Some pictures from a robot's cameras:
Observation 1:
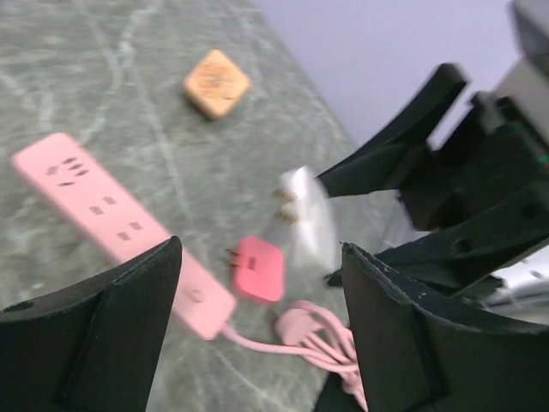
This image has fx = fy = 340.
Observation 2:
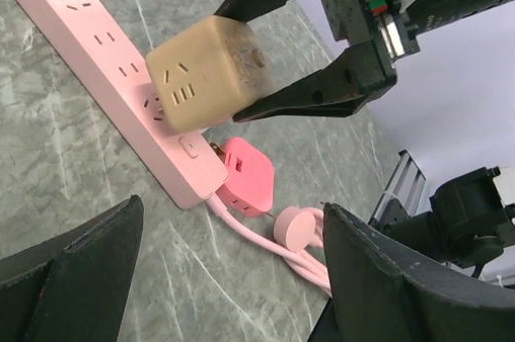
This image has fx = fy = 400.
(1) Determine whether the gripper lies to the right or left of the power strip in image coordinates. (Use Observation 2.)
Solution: Right
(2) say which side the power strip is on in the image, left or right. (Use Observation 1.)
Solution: Left
